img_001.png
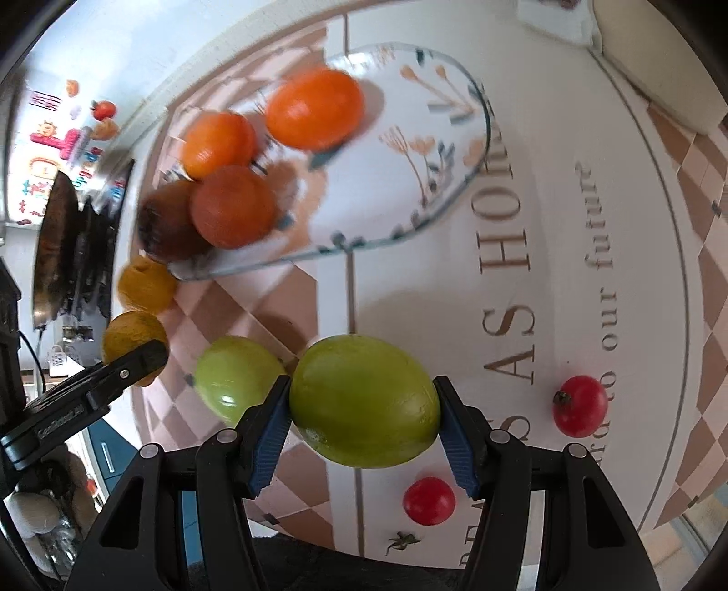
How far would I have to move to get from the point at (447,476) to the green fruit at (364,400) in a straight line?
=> 98mm
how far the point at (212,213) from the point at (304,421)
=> 122mm
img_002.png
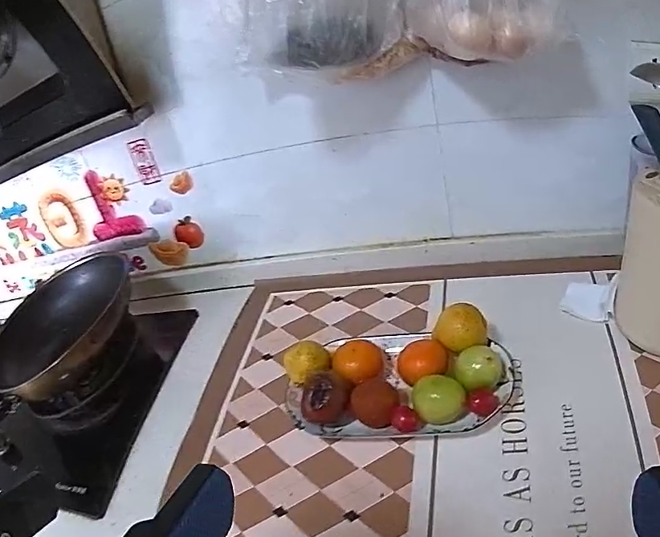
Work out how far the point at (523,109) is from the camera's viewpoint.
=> 613mm
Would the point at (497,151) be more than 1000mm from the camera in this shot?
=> no
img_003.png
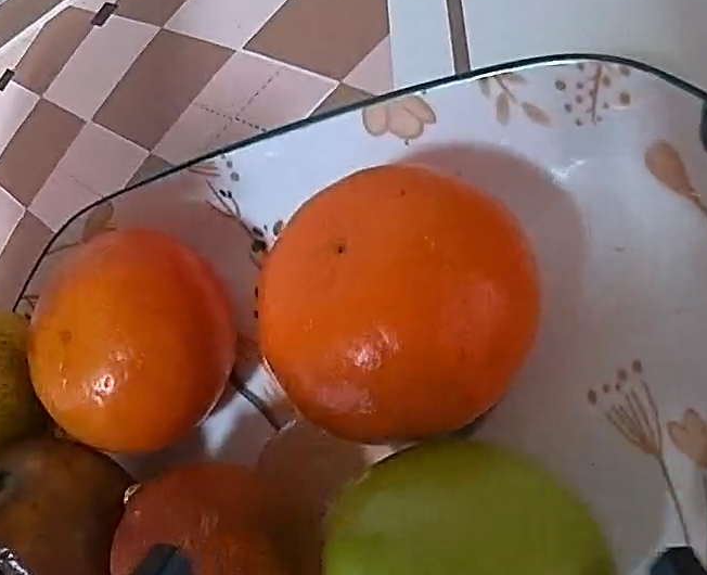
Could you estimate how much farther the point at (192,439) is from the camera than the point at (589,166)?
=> 49mm
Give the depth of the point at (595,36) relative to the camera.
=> 176mm
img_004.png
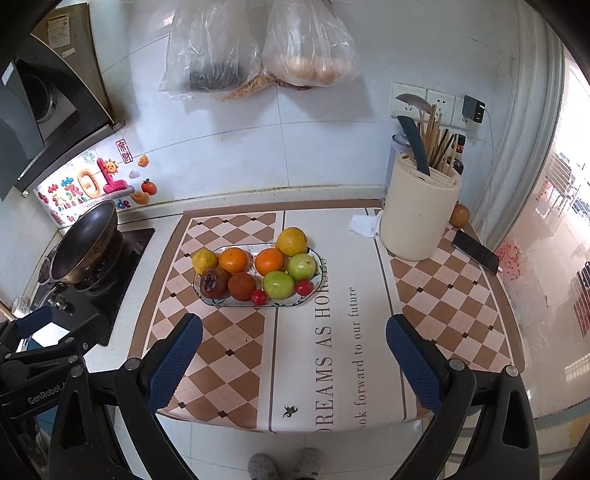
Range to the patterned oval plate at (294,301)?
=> 425mm
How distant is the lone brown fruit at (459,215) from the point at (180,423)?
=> 1531mm
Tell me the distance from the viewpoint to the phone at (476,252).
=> 466mm
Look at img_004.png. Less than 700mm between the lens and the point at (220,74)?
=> yes
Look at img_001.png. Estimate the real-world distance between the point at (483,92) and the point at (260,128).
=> 177mm
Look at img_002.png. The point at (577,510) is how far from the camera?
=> 400mm
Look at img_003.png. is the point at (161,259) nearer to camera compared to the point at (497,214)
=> no
